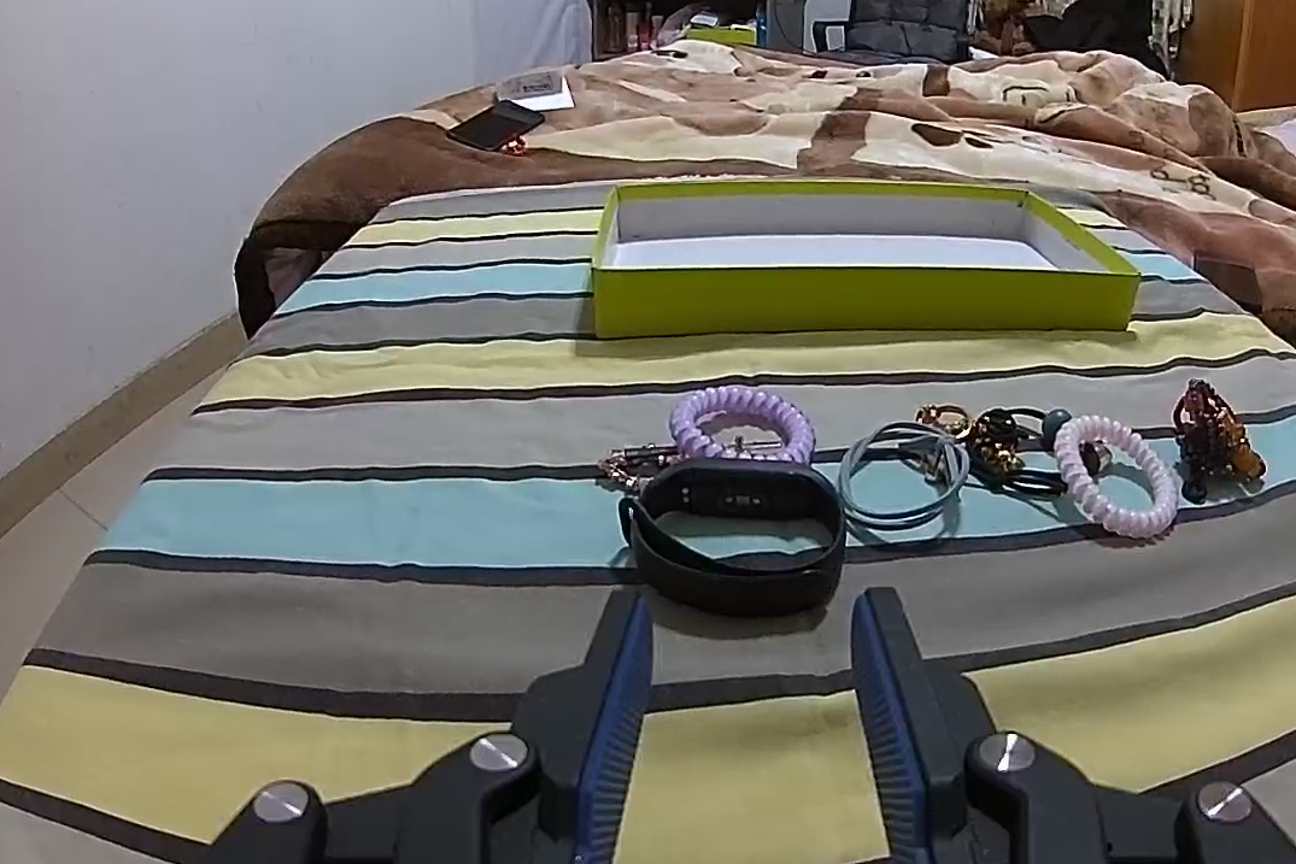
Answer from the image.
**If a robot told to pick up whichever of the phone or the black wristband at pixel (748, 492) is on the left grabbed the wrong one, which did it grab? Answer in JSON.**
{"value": "the black wristband"}

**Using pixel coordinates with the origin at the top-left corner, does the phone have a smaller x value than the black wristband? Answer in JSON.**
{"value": "yes"}

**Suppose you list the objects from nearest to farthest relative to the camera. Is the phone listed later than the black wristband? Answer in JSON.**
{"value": "yes"}

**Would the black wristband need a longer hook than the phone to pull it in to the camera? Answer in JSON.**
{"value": "no"}

